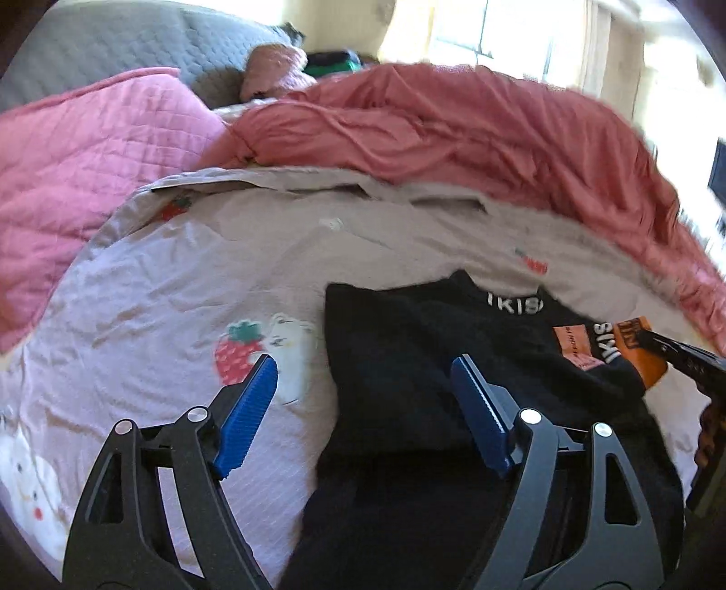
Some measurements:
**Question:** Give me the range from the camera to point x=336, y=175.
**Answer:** 444 mm

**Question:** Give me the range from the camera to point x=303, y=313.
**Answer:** 261 mm

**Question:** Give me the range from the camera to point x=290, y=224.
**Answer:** 363 mm

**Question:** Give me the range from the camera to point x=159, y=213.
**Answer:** 341 mm

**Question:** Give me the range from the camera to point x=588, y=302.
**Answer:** 334 mm

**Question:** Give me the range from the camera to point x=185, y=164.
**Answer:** 435 mm

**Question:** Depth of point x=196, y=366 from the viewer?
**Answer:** 199 mm

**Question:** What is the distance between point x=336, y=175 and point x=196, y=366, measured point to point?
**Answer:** 367 mm

